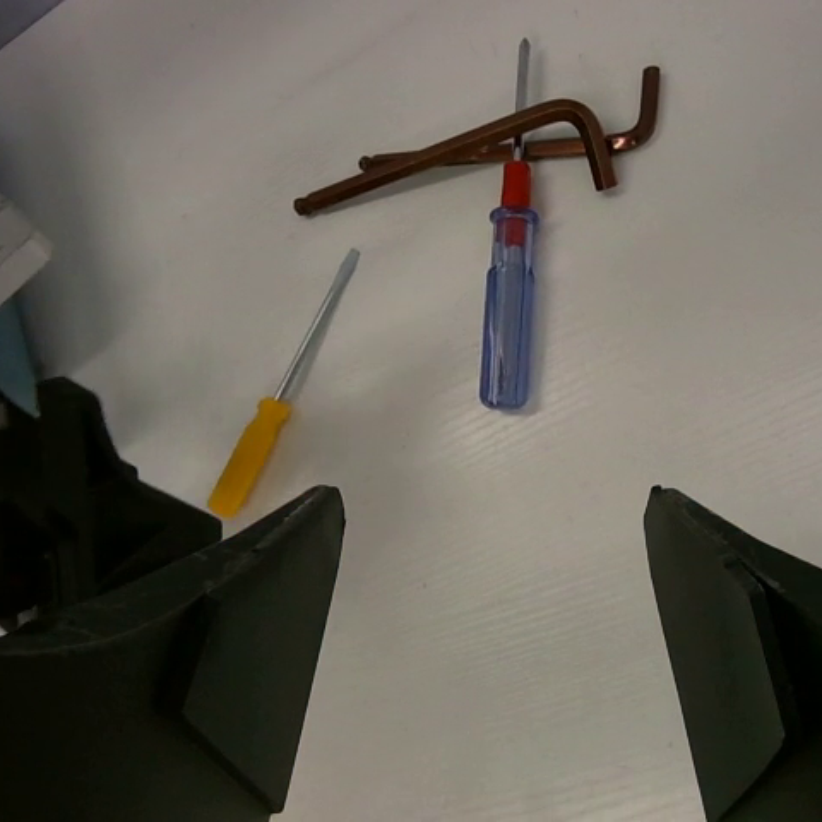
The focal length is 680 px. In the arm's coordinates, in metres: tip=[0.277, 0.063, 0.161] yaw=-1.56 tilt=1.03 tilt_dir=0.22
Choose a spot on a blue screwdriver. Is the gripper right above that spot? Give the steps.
Blue screwdriver: pixel (509, 326)
Going straight down, the gripper lands at: (620, 501)
Offset right in the image ≈ -0.046 m
Offset up in the image ≈ 0.081 m
Image right, in the arm's axes = (cos(yaw), sin(yaw)) = (cos(-1.56), sin(-1.56)) = (0.011, -1.000)
Image up, in the arm's axes = (-sin(yaw), cos(yaw)) = (1.000, 0.011)
Move = offset right × image right + offset up × image up = -0.046 × (0.011, -1.000) + 0.081 × (1.000, 0.011) = (0.080, 0.047) m
New position = tip + move = (0.277, 0.063) + (0.080, 0.047) = (0.357, 0.110) m
Length of the move = √(0.080² + 0.047²) = 0.093 m
Lined up (within 0.02 m)? 0.093 ≥ 0.02, so no
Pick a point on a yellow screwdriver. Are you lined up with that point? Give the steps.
Yellow screwdriver: pixel (249, 459)
Going straight down, the gripper lands at: (620, 501)
Offset right in the image ≈ -0.193 m
Offset up in the image ≈ 0.023 m
Image right, in the arm's axes = (cos(yaw), sin(yaw)) = (cos(-1.56), sin(-1.56)) = (0.011, -1.000)
Image up, in the arm's axes = (-sin(yaw), cos(yaw)) = (1.000, 0.011)
Move = offset right × image right + offset up × image up = -0.193 × (0.011, -1.000) + 0.023 × (1.000, 0.011) = (0.021, 0.193) m
New position = tip + move = (0.277, 0.063) + (0.021, 0.193) = (0.298, 0.256) m
Length of the move = √(0.021² + 0.193²) = 0.194 m
Lined up (within 0.02 m)? 0.194 ≥ 0.02, so no
